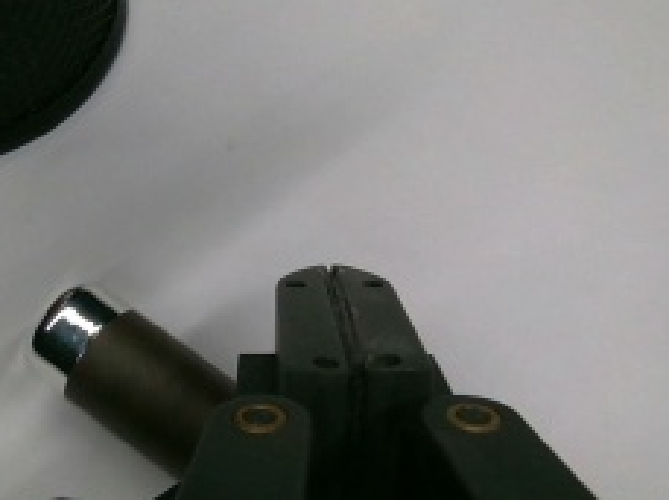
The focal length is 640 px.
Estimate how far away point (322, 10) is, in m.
0.153
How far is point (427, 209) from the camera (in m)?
0.138
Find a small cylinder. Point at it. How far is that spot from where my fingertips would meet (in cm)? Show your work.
Where the fingertips would meet: pixel (343, 333), depth: about 11.2 cm
Small cylinder: pixel (132, 381), depth: about 10.4 cm
Forward = object depth - fingertip depth = 10.4 - 11.2 = -0.8 cm
Right of the fingertips: about -3.5 cm
Down from the fingertips: about 0.8 cm
Distance = sqrt(forward^2 + right^2 + down^2) = sqrt((-0.8)^2 + (-3.5)^2 + 0.8^2) = 3.7 cm
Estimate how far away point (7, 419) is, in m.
0.116
